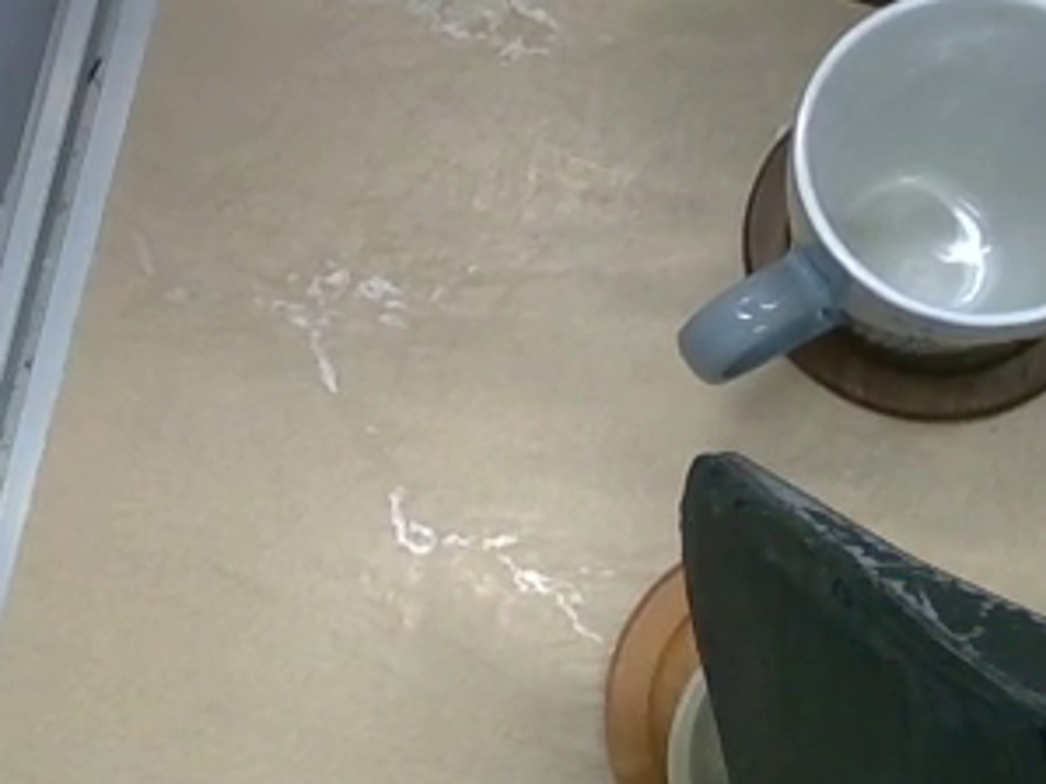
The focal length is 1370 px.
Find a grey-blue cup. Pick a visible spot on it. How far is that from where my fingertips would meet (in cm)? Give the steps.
Where the fingertips would meet: at (270, 486), depth ≈ 14.8 cm
Grey-blue cup: at (984, 138), depth ≈ 30.9 cm
Ahead = object depth - fingertip depth = 30.9 - 14.8 = 16.1 cm
Right of the fingertips ≈ 15.4 cm
Down from the fingertips ≈ -5.2 cm
Total distance = √(ahead² + right² + down²) = √(16.1² + 15.4² + (-5.2)²) = 22.9 cm
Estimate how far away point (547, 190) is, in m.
0.38
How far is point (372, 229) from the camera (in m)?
0.38
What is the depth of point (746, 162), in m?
0.36
